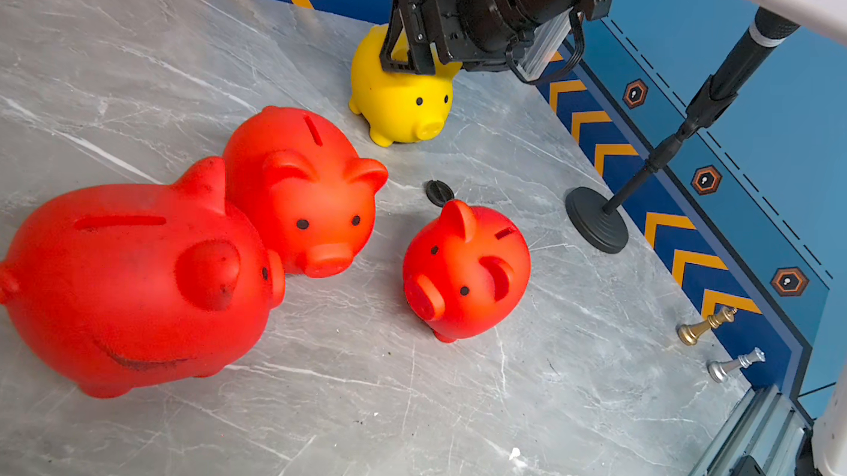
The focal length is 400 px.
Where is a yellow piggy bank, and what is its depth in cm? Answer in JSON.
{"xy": [400, 96], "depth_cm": 40.8}
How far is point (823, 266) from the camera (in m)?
0.596
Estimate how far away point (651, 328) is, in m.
0.565
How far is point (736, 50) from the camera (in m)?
0.434
